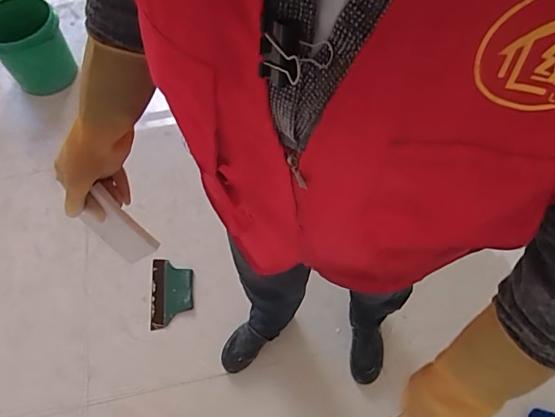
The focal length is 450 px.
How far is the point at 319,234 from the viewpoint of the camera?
0.428m

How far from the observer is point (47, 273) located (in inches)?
57.11

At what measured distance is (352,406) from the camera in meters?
1.207

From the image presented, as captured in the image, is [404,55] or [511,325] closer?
[404,55]

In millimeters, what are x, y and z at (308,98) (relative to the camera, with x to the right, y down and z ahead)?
(17, -60, 244)

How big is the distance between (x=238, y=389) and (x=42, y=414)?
21.28 inches

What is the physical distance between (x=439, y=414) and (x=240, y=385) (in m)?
0.833

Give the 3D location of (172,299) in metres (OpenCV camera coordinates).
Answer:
(-0.320, 0.277, 1.372)

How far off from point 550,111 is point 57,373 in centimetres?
142.1

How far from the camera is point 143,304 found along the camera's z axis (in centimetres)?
137.4

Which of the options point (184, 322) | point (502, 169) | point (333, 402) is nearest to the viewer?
point (502, 169)

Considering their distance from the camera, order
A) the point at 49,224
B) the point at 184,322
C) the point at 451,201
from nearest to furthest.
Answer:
the point at 451,201 → the point at 184,322 → the point at 49,224

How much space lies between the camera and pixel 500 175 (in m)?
0.240

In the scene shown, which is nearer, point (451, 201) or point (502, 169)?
point (502, 169)

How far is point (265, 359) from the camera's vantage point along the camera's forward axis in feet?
4.243

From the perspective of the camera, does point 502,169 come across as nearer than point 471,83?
No

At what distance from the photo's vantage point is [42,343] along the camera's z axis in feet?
4.406

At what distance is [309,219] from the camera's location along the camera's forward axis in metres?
0.401

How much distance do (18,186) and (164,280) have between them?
2.377 ft

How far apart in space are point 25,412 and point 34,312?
0.288 m

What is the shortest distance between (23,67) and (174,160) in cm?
61.9

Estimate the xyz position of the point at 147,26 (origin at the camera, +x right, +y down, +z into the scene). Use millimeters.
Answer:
(-81, -113, 279)

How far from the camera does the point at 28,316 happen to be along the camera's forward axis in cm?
139.1
